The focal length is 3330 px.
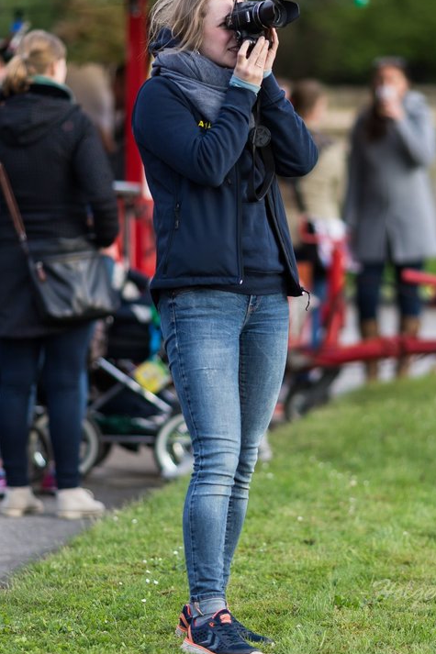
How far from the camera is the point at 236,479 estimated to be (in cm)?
964

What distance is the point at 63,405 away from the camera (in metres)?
14.3

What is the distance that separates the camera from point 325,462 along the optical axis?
15886mm

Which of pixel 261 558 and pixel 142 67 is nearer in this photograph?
pixel 261 558

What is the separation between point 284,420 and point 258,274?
444 inches

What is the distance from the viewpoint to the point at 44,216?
1410cm

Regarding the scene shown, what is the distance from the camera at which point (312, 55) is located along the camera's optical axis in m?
63.3

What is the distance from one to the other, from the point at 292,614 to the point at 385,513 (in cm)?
319

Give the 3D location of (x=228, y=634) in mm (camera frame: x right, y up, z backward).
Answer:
(28, -845, -9157)

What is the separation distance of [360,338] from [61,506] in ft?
35.8

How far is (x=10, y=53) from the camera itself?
18.4m

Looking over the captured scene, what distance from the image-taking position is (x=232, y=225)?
9.09 meters

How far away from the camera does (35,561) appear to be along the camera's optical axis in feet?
40.0

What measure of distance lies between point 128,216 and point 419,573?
797cm

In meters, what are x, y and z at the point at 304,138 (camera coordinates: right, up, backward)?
(0.24, 0.53, -9.41)

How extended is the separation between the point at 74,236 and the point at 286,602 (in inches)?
161

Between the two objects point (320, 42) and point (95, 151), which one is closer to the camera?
point (95, 151)

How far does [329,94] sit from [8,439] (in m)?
40.1

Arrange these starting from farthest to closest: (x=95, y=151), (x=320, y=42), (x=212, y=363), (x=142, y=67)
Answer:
1. (x=320, y=42)
2. (x=142, y=67)
3. (x=95, y=151)
4. (x=212, y=363)

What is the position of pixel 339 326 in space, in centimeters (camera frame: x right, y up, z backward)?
(77, 1, -2112)

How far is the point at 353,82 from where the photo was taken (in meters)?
62.9

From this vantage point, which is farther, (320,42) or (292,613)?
(320,42)

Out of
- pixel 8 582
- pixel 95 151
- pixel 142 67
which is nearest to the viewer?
pixel 8 582
